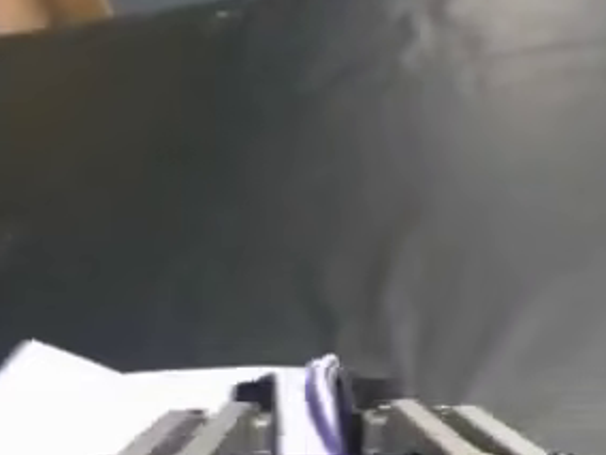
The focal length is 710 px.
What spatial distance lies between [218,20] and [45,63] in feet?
0.413

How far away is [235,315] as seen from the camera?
0.279 meters

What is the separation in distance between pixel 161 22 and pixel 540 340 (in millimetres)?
359

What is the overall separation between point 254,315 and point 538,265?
10.9cm

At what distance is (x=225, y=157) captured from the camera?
1.172 feet

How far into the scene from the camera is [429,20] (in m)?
0.412

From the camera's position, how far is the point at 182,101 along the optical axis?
0.408 metres

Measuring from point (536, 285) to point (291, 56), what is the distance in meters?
0.220

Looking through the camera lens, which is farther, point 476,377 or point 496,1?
point 496,1

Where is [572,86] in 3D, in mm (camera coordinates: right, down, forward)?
(128, -67, 337)

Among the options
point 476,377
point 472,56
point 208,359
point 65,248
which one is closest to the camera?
point 476,377

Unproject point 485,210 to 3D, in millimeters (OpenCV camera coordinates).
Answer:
(74, -7, 291)

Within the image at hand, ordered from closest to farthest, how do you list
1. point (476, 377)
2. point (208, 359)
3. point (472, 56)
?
point (476, 377), point (208, 359), point (472, 56)

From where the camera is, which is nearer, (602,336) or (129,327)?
(602,336)

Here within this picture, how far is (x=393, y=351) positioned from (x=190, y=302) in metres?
0.088

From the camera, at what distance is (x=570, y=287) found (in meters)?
0.254

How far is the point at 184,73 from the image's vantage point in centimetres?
43.1

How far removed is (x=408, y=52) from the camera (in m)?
0.392

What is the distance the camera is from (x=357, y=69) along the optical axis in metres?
0.391

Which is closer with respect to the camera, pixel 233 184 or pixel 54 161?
pixel 233 184

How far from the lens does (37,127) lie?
1.391 ft

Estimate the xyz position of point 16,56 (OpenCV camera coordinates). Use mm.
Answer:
(-210, -125, 504)

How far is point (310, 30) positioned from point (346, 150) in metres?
0.127
